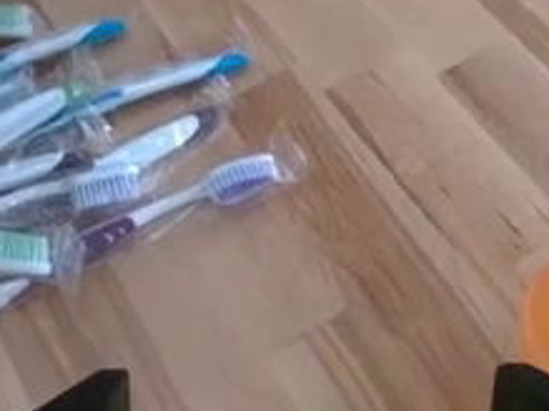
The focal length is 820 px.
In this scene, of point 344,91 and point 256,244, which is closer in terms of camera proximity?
point 256,244

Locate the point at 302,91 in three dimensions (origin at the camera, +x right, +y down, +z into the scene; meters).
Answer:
(0.012, -0.052, 0.378)

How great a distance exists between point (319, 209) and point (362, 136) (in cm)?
4.1

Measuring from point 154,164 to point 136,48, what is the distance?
73 millimetres

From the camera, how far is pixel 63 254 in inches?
13.30

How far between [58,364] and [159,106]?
130mm

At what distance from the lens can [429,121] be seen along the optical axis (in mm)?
362

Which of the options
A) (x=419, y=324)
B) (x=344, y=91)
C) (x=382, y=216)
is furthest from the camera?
(x=344, y=91)

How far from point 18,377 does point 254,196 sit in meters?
0.12

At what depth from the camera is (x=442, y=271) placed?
324mm

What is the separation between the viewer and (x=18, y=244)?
33.7 cm

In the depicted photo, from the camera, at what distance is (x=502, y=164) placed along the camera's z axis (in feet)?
1.14

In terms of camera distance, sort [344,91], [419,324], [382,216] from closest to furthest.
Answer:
[419,324] < [382,216] < [344,91]

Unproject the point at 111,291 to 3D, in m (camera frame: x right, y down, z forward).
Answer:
(-0.068, 0.036, 0.333)

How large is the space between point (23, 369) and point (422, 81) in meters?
0.21

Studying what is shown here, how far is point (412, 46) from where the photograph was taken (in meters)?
0.39

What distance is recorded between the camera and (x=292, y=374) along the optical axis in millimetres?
308

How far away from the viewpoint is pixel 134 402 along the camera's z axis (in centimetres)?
30.8

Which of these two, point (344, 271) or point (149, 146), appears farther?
point (149, 146)

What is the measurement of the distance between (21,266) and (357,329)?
140mm

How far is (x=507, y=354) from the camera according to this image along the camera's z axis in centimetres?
30.5

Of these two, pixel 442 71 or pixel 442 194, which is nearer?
pixel 442 194

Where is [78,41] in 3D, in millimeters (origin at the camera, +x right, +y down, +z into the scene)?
(-97, -81, 403)
